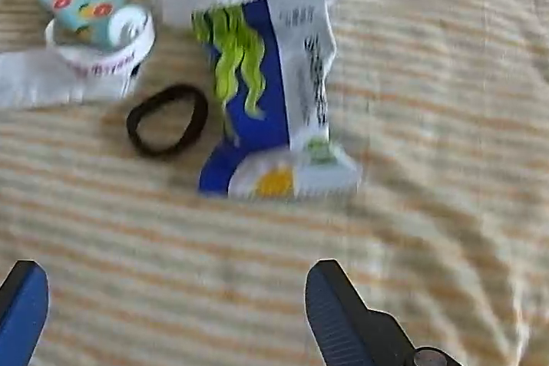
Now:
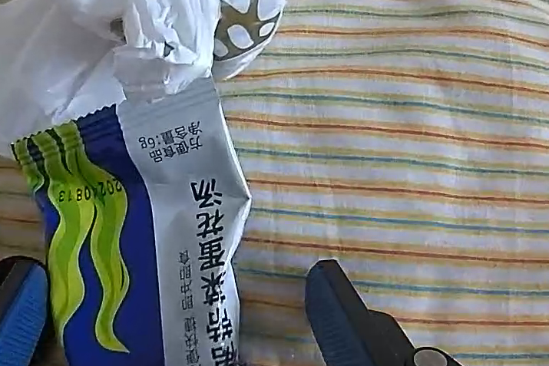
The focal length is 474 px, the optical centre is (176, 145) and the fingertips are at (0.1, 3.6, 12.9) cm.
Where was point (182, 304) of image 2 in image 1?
[298, 94]
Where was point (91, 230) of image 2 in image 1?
[242, 60]
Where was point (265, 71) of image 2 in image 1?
[341, 8]
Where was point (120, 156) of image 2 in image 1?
[265, 22]
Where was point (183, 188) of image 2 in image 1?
[300, 41]
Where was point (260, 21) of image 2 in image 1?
out of view
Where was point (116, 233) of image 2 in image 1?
[257, 62]
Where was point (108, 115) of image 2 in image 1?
[261, 2]
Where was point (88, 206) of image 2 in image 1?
[240, 48]
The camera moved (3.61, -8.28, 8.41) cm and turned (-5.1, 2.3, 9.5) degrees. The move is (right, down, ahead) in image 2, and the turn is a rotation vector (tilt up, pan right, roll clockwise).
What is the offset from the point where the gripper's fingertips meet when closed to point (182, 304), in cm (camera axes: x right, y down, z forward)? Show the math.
Same point in image 1: (298, 94)
Lens distortion: small
With the camera's turn undone = (298, 94) rotated by (5.1, -2.3, -9.5) degrees = (266, 34)
Disparity in y = 34 - 304 = -270 px
Pixels from centre = 34 - 145 = -111 px
Depth = (focal length × move down - pixels from centre × move ahead) / disparity = (474 × (-8.28) - (-111) × 8.41) / (-270) = (-3924.72 - (-933.51)) / (-270) = -2991.21 / (-270) = 11.1 cm
Right of the camera ≈ 0.1 cm
Down from the camera ≈ 3.9 cm
From the fingertips = (right, down, depth) - fingertips = (0.1, 3.9, 11.1) - (0.1, 3.6, 12.9) = (0.0, 0.3, -1.8) cm
Is that point where the fingertips would close? yes
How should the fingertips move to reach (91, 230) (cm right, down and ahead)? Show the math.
Same point in image 1: (242, 60)
Lens distortion: small
With the camera's turn undone = (242, 60) rotated by (5.1, -2.3, -9.5) degrees = (205, 8)
Disparity in y = 8 - 230 = -222 px
Pixels from centre = 8 - 145 = -137 px
Depth = (focal length × move down - pixels from centre × move ahead) / disparity = (474 × (-8.28) - (-137) × 8.41) / (-222) = (-3924.72 - (-1152.17)) / (-222) = -2772.55 / (-222) = 12.5 cm
Right of the camera = (x - centre x) × depth / focal length = (91 - 176) × 12.5 / 474 = -2.2 cm
Down from the camera = (y - centre y) × depth / focal length = (230 - 145) × 12.5 / 474 = 2.2 cm
From the fingertips = (right, down, depth) - fingertips = (-2.2, 2.2, 12.5) - (0.1, 3.6, 12.9) = (-2.3, -1.4, -0.4) cm
Is that point where the fingertips would close? maybe
